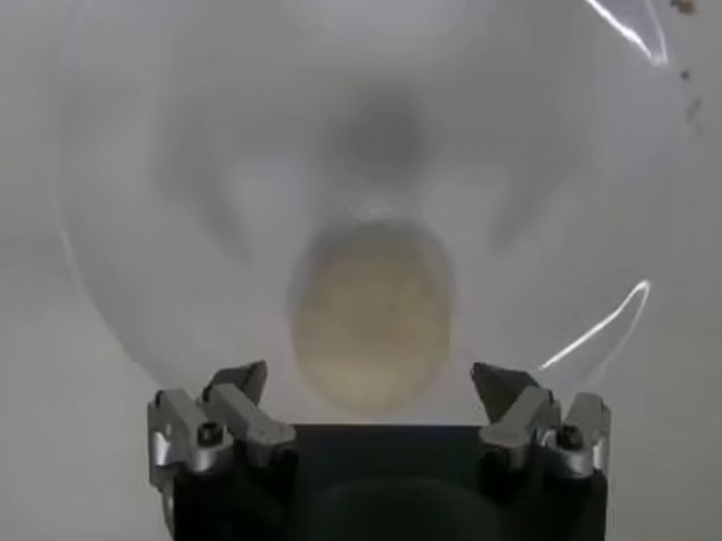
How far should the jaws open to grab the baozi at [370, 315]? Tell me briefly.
About 8.3 centimetres across.
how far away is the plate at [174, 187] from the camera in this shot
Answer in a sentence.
The camera is 27.0 centimetres from the plate at [174, 187].
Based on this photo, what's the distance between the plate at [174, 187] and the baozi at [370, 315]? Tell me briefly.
11.8 centimetres or so.
